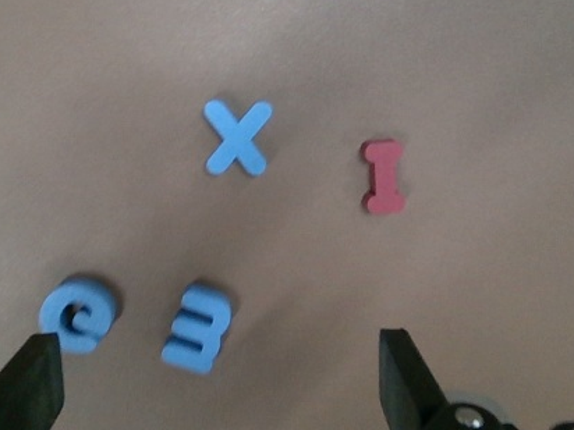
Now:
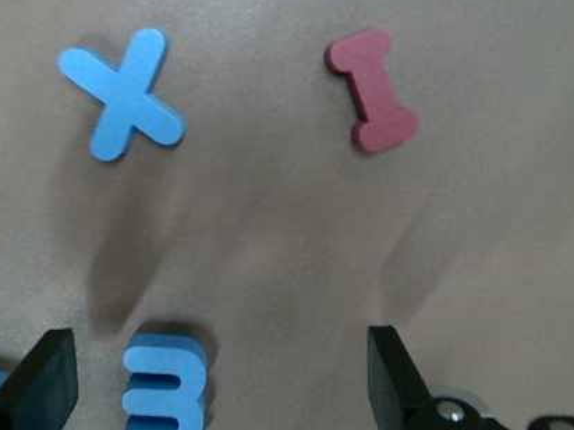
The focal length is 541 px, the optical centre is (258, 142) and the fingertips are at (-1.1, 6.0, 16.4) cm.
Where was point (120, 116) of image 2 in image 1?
[230, 149]
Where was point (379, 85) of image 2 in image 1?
[388, 175]
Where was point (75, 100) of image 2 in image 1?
[205, 132]
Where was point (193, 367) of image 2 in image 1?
[223, 313]
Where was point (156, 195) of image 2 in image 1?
[234, 202]
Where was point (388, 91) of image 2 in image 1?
[393, 180]
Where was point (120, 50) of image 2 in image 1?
[243, 111]
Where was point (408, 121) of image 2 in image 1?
[400, 201]
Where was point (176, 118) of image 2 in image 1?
[263, 161]
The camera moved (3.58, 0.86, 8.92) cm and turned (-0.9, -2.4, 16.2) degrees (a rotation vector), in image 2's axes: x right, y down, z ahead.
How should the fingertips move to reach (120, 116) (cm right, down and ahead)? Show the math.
In image 1: (230, 149)
Lens distortion: small
With the camera's turn undone = (230, 149) rotated by (0.9, 2.4, -16.2) degrees = (254, 145)
Disparity in x = 254 − 120 = 134 px
Pixels from centre = 254 − 258 = -4 px
Depth = (focal length × move right − pixels from centre × move ahead) / disparity = (541 × 3.58 − (-4) × 8.92) / 134 = (1936.78 − (-35.68)) / 134 = 1972.46 / 134 = 14.7 cm
Right of the camera = (x − centre x) × depth / focal length = (120 − 258) × 14.7 / 541 = -3.7 cm
Down from the camera = (y − centre y) × depth / focal length = (116 − 142) × 14.7 / 541 = -0.7 cm
Offset = (right, down, depth) − fingertips = (-3.7, -0.7, 14.7) − (-1.1, 6.0, 16.4) = (-2.6, -6.7, -1.7) cm
Between the fingers? no
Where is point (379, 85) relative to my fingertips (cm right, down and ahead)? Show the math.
In image 1: (388, 175)
Lens distortion: small
With the camera's turn undone = (388, 175) rotated by (0.9, 2.4, -16.2) degrees = (415, 126)
Disparity in y = 126 − 85 = 41 px
Pixels from centre = 126 − 142 = -16 px
Depth = (focal length × move down − pixels from centre × move ahead) / disparity = (541 × 0.86 − (-16) × 8.92) / 41 = (465.26 − (-142.72)) / 41 = 607.98 / 41 = 14.8 cm
Right of the camera = (x − centre x) × depth / focal length = (379 − 258) × 14.8 / 541 = 3.3 cm
Down from the camera = (y − centre y) × depth / focal length = (85 − 142) × 14.8 / 541 = -1.6 cm
Offset = (right, down, depth) − fingertips = (3.3, -1.6, 14.8) − (-1.1, 6.0, 16.4) = (4.4, -7.6, -1.6) cm
Between the fingers? no
